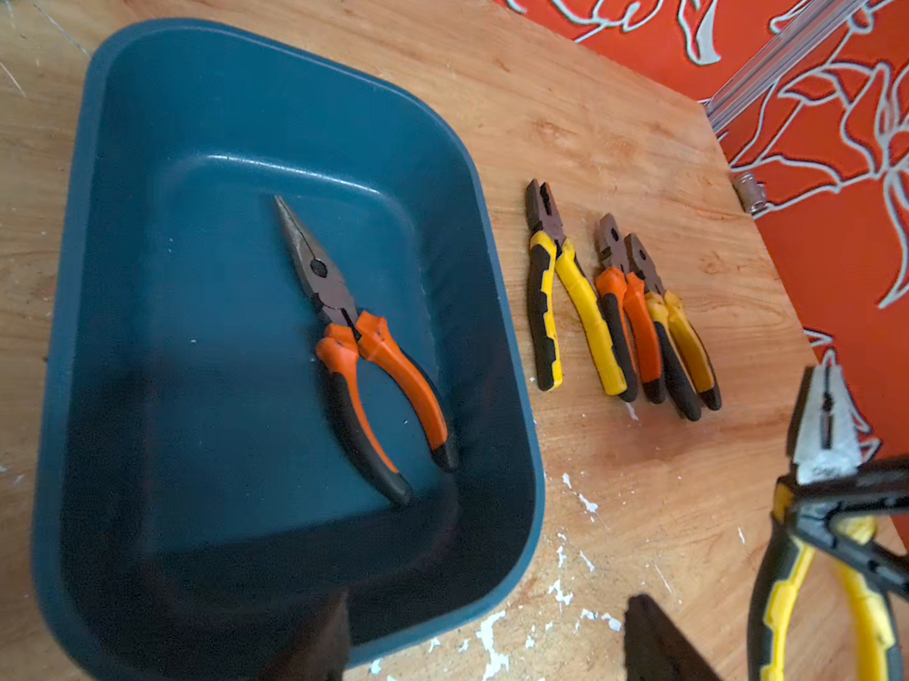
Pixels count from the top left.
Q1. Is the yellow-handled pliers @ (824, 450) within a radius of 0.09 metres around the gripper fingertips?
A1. No.

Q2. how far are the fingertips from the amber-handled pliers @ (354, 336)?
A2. 163 millimetres.

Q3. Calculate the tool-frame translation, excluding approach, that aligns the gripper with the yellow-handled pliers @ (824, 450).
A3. Right by 146 millimetres and down by 22 millimetres.

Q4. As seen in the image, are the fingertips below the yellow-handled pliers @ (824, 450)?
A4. Yes.

